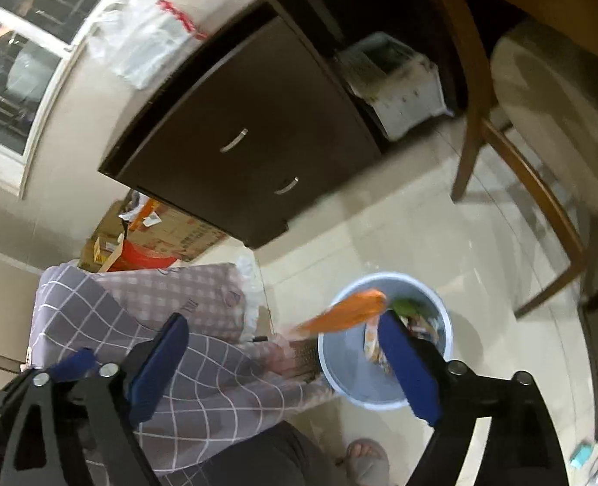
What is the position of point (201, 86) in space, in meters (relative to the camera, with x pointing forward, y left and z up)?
(0.447, 0.191, 0.316)

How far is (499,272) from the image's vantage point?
54.7 cm

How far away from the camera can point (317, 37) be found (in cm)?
73.2

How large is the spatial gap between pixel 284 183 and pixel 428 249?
45.9 cm

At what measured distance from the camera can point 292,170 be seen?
2.434 feet

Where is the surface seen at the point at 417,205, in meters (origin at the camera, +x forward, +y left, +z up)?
(0.734, -0.353, 0.111)

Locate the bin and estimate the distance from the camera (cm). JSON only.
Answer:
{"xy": [343, 387], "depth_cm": 43.6}

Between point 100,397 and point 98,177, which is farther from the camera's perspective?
point 98,177

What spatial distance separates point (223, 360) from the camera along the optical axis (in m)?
0.34

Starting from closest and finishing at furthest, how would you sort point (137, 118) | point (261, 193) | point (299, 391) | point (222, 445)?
point (222, 445) < point (299, 391) < point (137, 118) < point (261, 193)

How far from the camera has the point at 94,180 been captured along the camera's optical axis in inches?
38.31

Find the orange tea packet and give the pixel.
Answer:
(345, 315)

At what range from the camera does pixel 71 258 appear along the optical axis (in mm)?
1341

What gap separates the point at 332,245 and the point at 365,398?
0.52 m

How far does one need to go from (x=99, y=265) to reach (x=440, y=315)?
1549mm

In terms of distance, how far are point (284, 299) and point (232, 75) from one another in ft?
2.26

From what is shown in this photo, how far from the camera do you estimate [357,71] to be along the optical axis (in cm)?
68.1

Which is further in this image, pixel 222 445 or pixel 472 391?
pixel 222 445

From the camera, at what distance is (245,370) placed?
0.37 metres
